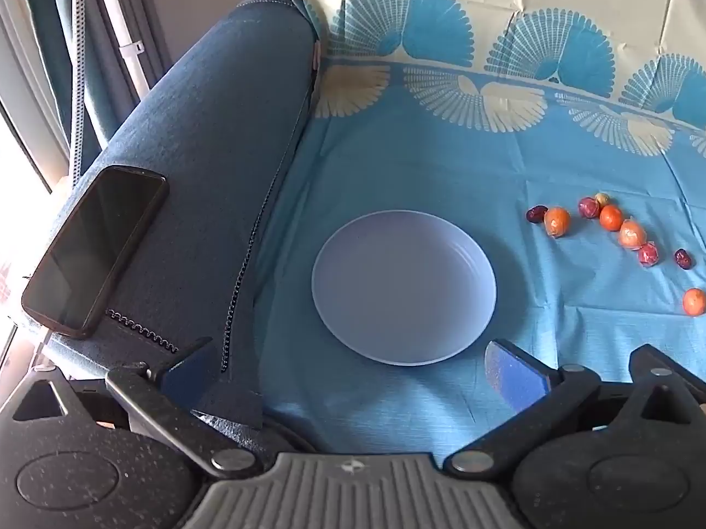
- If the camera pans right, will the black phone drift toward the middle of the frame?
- No.
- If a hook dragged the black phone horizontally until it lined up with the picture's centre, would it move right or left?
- Right.
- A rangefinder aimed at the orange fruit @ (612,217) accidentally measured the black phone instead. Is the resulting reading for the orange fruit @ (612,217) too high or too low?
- Too low.
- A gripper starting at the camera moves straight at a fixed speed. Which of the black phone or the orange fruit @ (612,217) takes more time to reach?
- The orange fruit.
